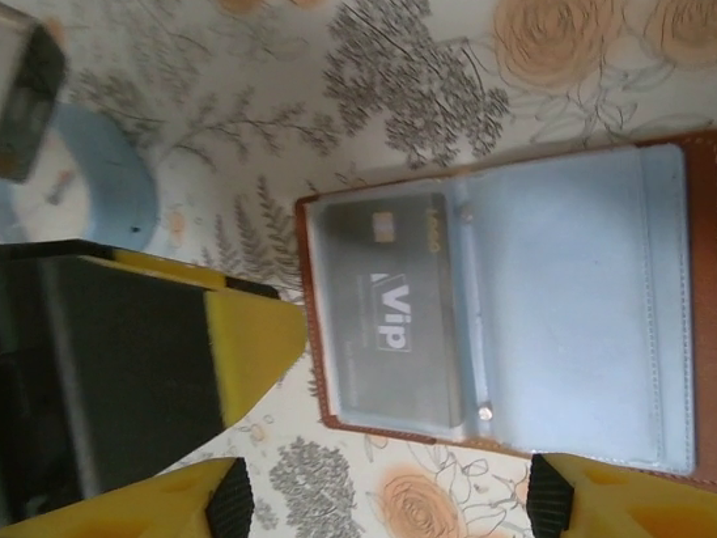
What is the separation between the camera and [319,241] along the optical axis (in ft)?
0.694

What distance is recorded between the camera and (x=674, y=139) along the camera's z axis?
0.139 meters

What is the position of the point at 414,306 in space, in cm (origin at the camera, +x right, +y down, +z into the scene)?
(2.1, 1.4, 18.8)

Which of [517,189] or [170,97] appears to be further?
[170,97]

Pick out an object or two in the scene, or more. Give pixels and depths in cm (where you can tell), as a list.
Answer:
- blue ring (94, 181)
- card (387, 316): 19.6 cm
- holder (525, 310): 16.4 cm

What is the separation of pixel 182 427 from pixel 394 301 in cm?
9.2

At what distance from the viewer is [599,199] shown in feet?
0.483

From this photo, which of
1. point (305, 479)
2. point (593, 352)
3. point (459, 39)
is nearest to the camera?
point (593, 352)

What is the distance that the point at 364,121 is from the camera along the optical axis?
0.668 ft

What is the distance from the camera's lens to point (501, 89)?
0.169 m

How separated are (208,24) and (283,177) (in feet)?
0.280

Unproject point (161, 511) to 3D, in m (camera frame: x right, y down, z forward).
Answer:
(-0.027, 0.033, 0.070)

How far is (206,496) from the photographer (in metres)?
0.074

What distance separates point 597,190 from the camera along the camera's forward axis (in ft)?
0.483

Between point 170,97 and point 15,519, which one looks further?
point 170,97

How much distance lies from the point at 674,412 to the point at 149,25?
294 millimetres

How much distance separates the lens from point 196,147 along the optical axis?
0.266 metres

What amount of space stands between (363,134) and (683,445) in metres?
0.154
